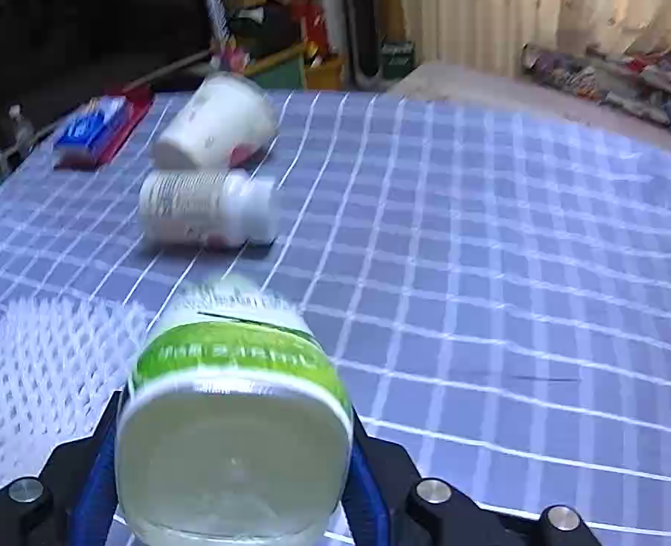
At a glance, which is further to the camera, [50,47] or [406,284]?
[50,47]

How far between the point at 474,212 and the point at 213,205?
172 mm

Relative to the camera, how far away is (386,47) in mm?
2340

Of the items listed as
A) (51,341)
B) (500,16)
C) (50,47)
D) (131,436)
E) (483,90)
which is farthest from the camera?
(500,16)

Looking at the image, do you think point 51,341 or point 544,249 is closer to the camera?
point 51,341

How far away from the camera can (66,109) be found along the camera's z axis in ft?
4.471

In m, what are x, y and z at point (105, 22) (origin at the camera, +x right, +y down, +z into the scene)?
(-0.799, -0.957, 1.367)

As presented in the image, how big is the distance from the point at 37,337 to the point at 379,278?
192 millimetres

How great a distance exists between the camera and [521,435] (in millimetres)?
184

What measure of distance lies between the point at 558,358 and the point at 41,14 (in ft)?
5.535

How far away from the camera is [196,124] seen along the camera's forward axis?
313mm

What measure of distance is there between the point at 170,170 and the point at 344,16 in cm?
224.0

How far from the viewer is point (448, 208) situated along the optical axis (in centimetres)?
30.8

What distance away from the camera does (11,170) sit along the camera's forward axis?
1.120m

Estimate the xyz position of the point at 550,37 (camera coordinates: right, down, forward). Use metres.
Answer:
(1.298, -1.299, 2.150)

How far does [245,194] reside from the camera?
26.1cm

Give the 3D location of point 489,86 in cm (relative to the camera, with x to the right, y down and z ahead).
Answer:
(79.5, -89.6, 204.4)

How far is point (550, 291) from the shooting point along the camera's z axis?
247 mm

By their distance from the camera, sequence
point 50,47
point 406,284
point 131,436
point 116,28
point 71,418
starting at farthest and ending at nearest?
point 116,28
point 50,47
point 406,284
point 71,418
point 131,436

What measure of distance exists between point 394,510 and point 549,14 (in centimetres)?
279.9

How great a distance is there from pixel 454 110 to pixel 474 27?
244.5cm

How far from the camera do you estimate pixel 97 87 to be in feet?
4.732

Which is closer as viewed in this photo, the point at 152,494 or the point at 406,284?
the point at 152,494
